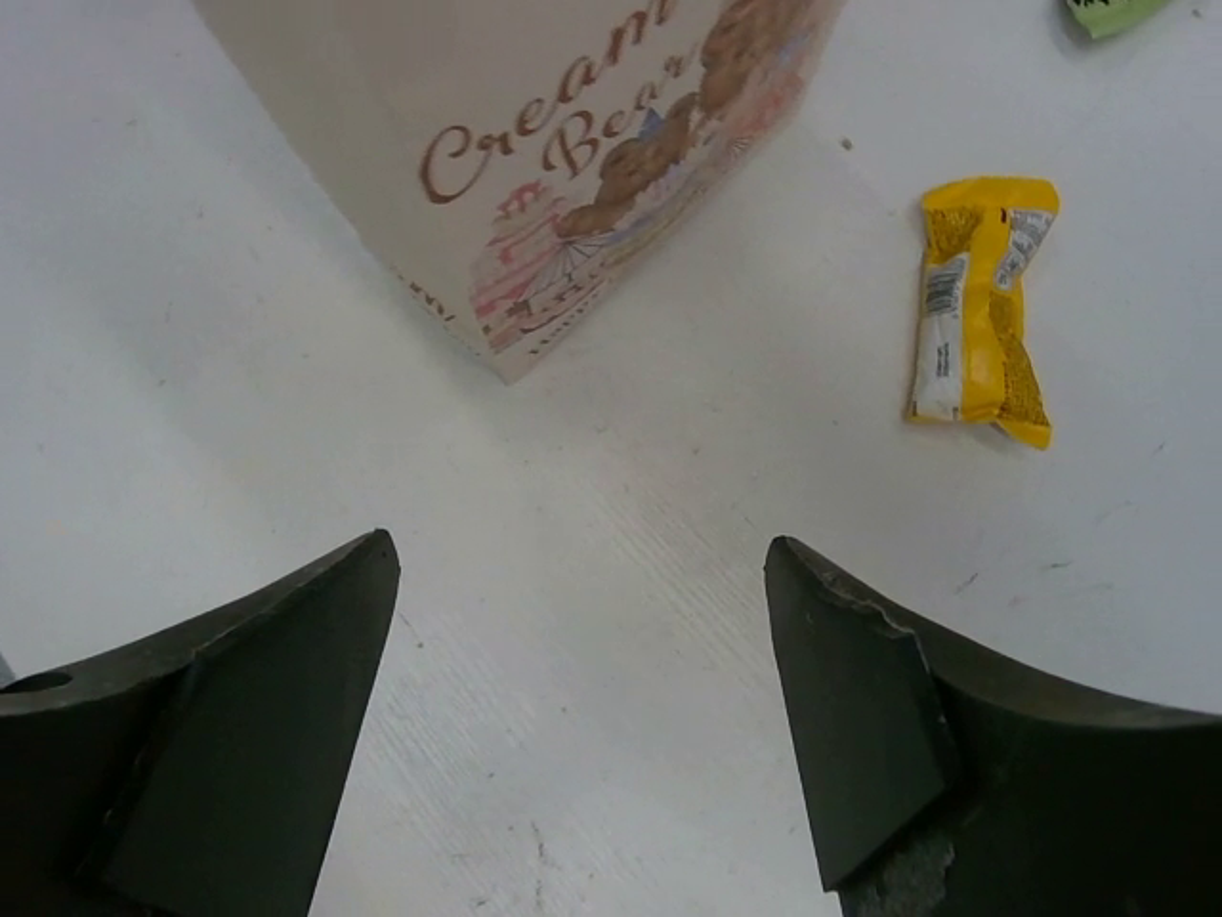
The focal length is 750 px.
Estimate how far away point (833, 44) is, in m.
0.395
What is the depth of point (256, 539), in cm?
35.5
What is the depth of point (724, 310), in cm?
37.2
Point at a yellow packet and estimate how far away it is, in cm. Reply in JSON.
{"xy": [986, 224], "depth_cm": 34.9}
